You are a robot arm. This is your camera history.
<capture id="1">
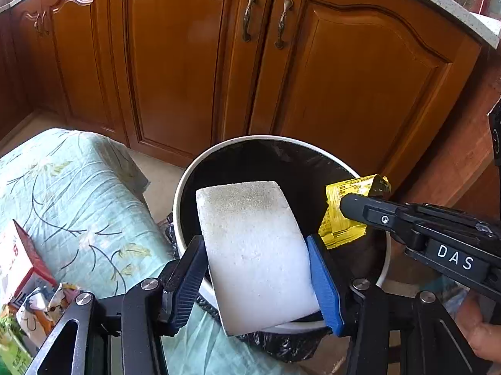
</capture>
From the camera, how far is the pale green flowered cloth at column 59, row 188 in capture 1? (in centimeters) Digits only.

20

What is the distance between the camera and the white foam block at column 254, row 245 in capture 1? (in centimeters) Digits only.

11

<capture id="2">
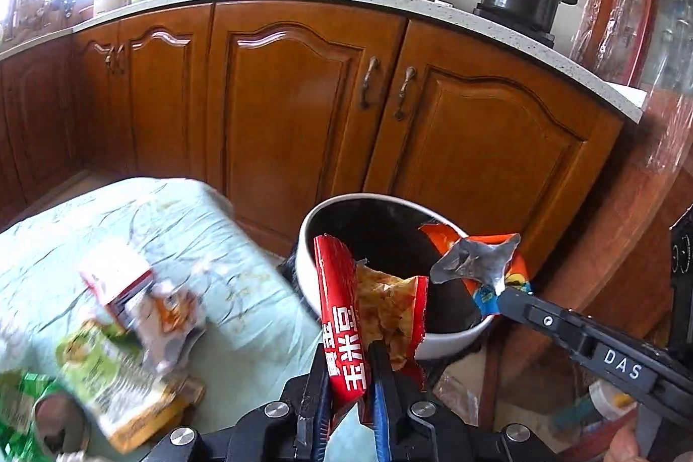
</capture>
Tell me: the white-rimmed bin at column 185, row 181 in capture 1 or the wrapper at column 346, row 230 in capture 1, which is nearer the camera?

wrapper

